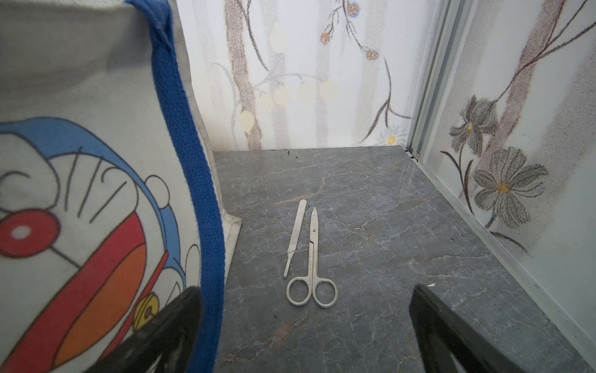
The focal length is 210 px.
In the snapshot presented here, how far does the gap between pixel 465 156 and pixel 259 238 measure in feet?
1.267

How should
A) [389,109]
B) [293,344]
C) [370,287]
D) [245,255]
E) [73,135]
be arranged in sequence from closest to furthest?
[73,135] → [293,344] → [370,287] → [245,255] → [389,109]

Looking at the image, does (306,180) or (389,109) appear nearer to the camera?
(306,180)

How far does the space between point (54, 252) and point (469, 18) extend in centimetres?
53.3

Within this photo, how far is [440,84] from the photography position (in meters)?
0.416

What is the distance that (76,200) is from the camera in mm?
85

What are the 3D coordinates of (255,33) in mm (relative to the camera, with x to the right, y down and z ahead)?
(-87, -257, 391)

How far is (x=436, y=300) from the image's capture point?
8.0cm

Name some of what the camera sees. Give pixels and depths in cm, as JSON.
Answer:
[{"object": "scalpel handle", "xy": [295, 237], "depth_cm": 28.2}]

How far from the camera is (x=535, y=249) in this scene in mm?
277

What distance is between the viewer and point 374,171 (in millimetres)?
405

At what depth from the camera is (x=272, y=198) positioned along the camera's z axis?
348mm

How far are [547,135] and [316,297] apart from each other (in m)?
0.332

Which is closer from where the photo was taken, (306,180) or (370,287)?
(370,287)

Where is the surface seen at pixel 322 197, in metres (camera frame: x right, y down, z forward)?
(0.035, 0.025, 0.347)

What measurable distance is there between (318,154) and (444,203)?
24.8 centimetres

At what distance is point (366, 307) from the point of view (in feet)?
0.690

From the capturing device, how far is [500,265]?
0.242 meters
